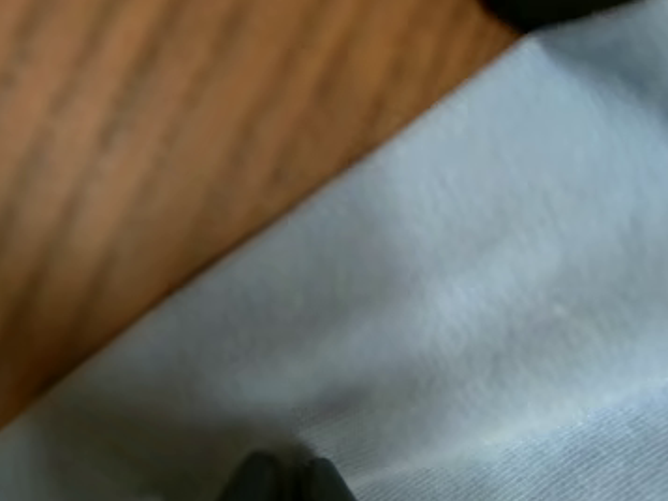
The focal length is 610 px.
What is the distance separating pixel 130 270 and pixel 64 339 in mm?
15

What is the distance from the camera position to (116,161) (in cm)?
9.4

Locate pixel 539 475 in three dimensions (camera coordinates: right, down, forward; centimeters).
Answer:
(3.6, 4.0, 10.8)

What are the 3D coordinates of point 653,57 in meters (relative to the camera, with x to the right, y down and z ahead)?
(0.056, -0.034, 0.112)

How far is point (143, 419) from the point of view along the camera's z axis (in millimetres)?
91

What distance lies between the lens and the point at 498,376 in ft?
0.349

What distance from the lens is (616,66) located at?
11.2 centimetres

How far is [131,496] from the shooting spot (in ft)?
0.301

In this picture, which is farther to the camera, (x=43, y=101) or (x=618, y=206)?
(x=618, y=206)

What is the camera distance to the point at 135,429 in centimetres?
9.1

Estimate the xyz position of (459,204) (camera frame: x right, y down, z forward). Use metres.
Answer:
(0.021, -0.008, 0.106)

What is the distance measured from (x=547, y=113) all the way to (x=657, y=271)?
35mm

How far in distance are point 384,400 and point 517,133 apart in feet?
0.170

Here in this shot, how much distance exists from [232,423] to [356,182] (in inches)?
1.73

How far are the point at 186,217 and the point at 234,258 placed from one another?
1.0 centimetres

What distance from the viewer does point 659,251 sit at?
11.3 centimetres

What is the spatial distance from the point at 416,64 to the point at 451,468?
0.230ft

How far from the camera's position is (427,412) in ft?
0.339

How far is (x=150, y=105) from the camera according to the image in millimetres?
96

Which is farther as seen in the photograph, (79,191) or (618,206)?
(618,206)
